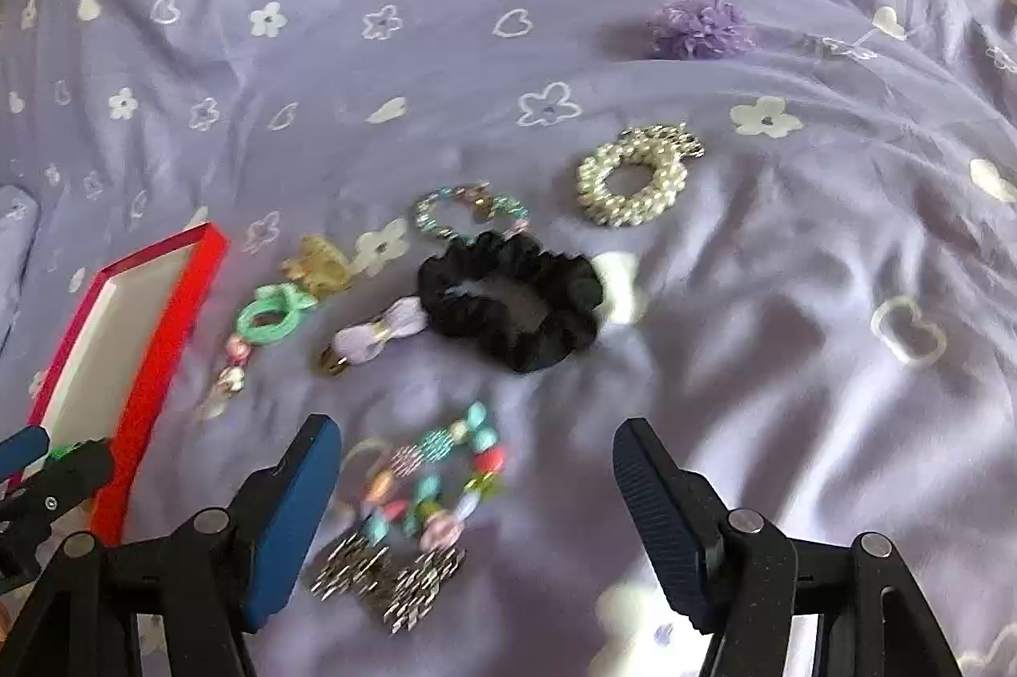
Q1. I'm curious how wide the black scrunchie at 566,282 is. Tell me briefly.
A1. 58 mm or so.

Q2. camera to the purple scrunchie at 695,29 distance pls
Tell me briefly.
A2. Close to 278 mm.

